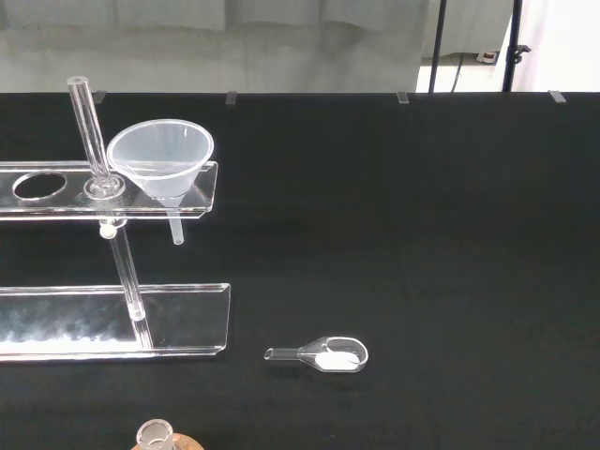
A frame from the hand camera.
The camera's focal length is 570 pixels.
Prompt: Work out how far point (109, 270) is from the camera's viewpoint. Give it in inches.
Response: 27 in.

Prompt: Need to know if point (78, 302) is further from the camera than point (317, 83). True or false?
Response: False.

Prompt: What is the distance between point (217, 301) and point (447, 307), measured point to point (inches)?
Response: 10 in.

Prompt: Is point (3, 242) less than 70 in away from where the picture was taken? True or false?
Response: True.

